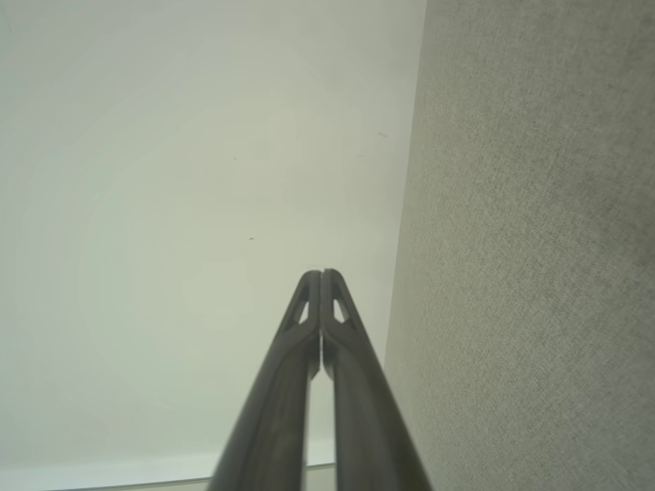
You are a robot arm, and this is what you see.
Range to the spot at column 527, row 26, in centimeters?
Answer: 18.6cm
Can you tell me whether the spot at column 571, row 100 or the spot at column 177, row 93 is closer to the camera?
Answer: the spot at column 571, row 100
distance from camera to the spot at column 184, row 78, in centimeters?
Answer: 47.9cm
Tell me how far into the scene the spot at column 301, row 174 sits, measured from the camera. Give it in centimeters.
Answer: 55.8cm
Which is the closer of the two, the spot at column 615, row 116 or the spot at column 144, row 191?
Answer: the spot at column 615, row 116
